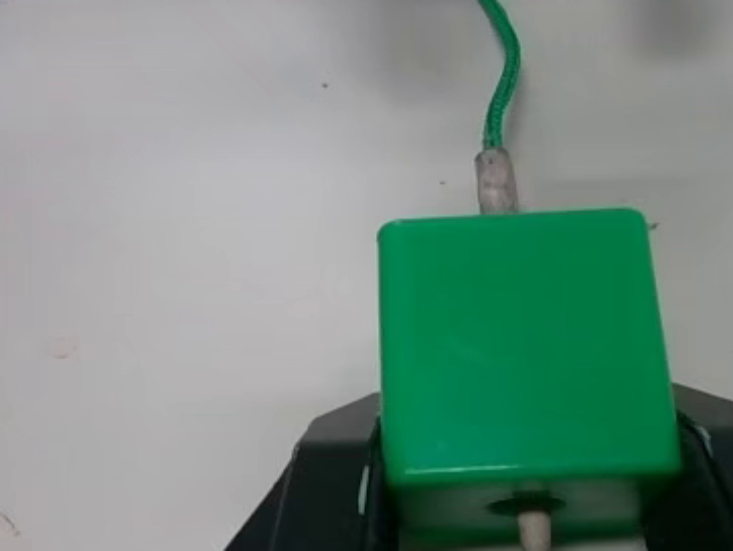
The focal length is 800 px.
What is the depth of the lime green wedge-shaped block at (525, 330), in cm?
8.2
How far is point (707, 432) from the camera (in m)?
0.076
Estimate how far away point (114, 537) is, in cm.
10.4
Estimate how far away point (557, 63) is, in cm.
13.2
